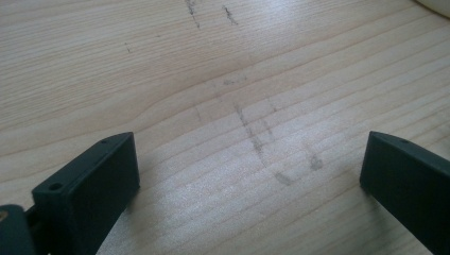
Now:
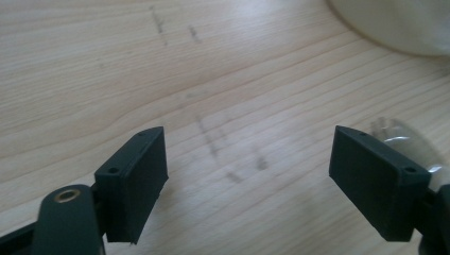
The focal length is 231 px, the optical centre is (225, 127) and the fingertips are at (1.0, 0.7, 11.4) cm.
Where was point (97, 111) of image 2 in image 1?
[124, 99]
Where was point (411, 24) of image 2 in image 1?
out of view
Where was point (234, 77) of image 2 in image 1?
[276, 61]
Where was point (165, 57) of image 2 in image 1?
[197, 41]
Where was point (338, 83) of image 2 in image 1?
[403, 67]
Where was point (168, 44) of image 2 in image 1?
[200, 26]
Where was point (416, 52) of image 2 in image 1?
out of view
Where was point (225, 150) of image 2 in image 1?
[271, 145]
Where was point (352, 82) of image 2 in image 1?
[422, 66]
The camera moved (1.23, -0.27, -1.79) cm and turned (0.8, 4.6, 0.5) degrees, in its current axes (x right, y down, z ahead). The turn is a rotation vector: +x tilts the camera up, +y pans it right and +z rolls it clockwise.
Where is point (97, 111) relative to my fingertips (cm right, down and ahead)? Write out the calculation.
In image 1: (124, 99)
Lens distortion: small
With the camera's turn undone = (124, 99) rotated by (-0.8, -4.6, -0.5) degrees = (101, 102)
Parallax in y = 102 - 111 = -9 px, too small to triangulate
Estimated depth ≈ 12.9 cm
Right of the camera = (x - centre x) × depth / focal length = (97 - 225) × 12.9 / 231 = -7.1 cm
Down from the camera = (y - centre y) × depth / focal length = (111 - 127) × 12.9 / 231 = -0.9 cm
Offset = (right, down, depth) - fingertips = (-7.1, -0.9, 12.9) - (1.0, 0.7, 11.4) = (-8.1, -1.6, 1.5) cm
If I closed now, would that point be between the fingertips? no
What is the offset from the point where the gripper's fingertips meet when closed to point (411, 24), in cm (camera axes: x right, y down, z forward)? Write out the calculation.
In image 1: out of view, so can't triangulate
Estimated depth ≈ 14.2 cm
Right of the camera ≈ 11.6 cm
Down from the camera ≈ -6.4 cm
Offset = (right, down, depth) - fingertips = (11.6, -6.4, 14.2) - (1.0, 0.7, 11.4) = (10.6, -7.1, 2.8) cm
If I closed now, would that point be between the fingertips? no
